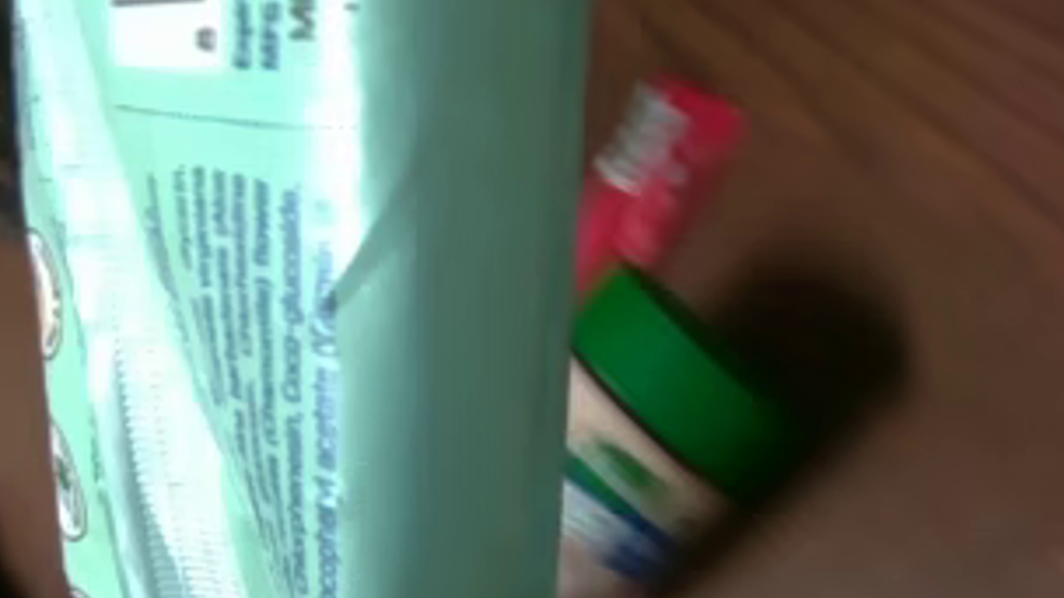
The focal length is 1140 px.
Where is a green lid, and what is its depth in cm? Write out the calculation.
Position in the image: (701, 407)
Endpoints: (593, 297), (771, 475)
Apparent span = √((771 - 593)² + (475 - 297)²) = 252 px
Actual span ≈ 6.7 cm
Depth = focal length · actual span / apparent span = 1140 · 6.7 / 252 = 30.3 cm
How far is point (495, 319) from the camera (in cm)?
6.7
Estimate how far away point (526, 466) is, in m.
0.071
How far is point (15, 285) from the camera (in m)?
0.702
